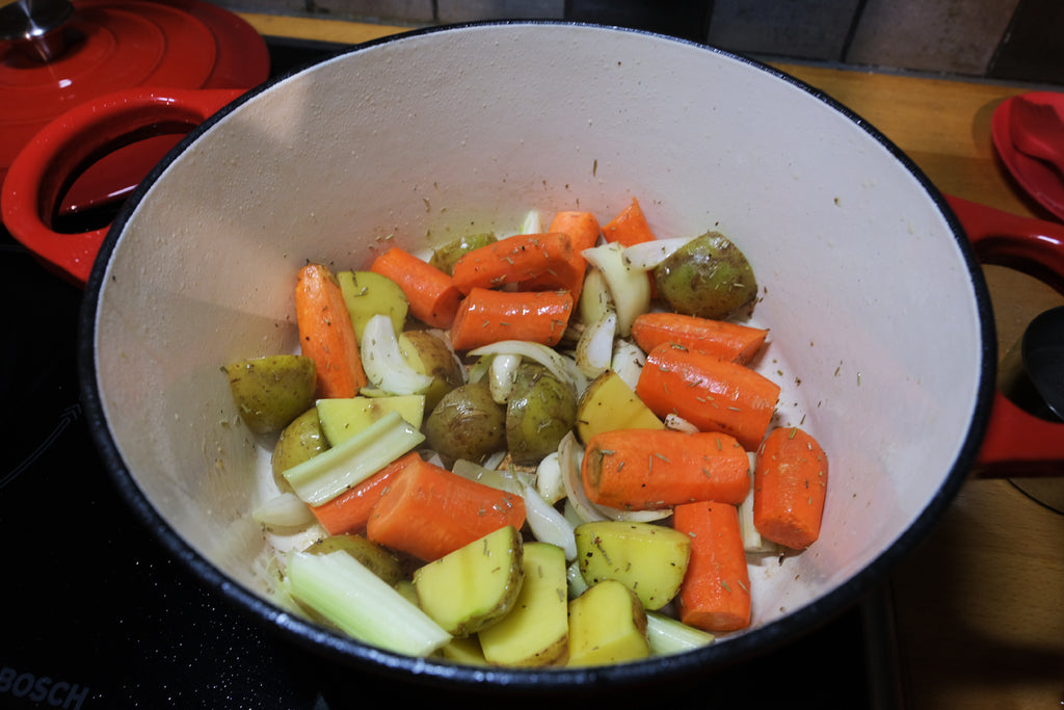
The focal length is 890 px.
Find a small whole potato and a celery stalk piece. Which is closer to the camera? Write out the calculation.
Small whole potato: pixel (707, 278), depth: about 35.3 cm
Celery stalk piece: pixel (363, 604), depth: about 25.4 cm
Depths: 25.4 < 35.3
Closer to the camera: celery stalk piece
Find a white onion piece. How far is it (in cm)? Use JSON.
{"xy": [538, 357], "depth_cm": 33.7}
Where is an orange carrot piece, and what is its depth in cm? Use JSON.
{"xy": [663, 468], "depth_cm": 30.4}
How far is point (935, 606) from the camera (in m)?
0.30
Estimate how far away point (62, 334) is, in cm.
34.5
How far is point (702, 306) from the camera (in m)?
0.36
